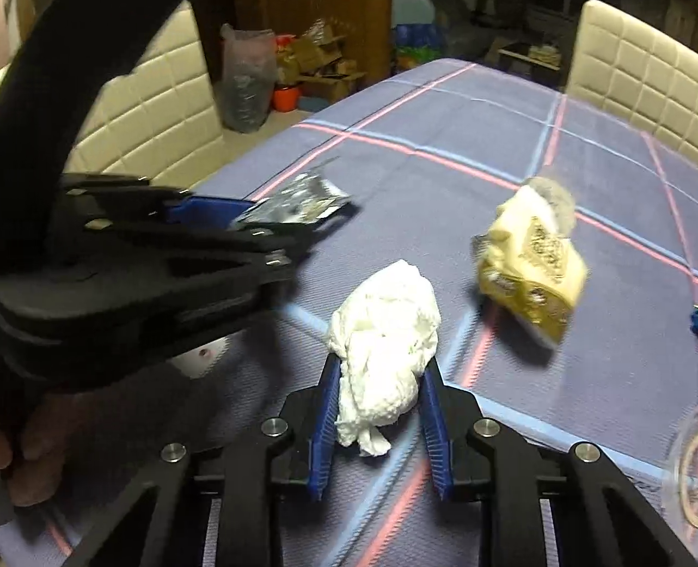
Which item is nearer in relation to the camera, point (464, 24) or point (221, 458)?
point (221, 458)

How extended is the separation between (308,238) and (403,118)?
0.190 m

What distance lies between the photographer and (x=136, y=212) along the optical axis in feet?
0.422

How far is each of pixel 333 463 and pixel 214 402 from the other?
0.055 metres

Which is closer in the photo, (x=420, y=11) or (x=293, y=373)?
(x=293, y=373)

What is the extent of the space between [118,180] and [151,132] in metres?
0.427

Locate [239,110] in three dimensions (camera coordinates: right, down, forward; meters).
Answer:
(-0.737, -1.120, 1.911)

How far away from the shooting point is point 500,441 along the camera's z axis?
6.5 cm

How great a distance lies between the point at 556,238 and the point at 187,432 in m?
0.181

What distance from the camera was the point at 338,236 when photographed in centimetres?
18.4

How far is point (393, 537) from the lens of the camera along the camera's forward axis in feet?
0.298

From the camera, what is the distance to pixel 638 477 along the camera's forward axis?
86 mm

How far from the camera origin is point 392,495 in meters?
0.101

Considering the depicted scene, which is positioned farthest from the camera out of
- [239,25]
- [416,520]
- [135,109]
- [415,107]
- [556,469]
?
[239,25]

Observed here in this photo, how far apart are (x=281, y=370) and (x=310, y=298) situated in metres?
0.038

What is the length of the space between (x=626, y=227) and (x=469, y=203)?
132mm

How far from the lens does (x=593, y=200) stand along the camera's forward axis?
20.5 cm

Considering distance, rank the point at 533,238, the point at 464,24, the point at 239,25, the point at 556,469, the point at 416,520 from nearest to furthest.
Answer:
1. the point at 556,469
2. the point at 416,520
3. the point at 533,238
4. the point at 239,25
5. the point at 464,24

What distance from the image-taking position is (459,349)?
0.137m

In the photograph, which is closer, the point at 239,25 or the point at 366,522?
the point at 366,522

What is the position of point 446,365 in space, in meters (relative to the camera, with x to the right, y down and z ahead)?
(0.040, 0.034, 0.132)

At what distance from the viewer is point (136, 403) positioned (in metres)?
0.124

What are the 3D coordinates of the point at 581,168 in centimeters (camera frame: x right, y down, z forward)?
(20.6, -10.5, 23.6)
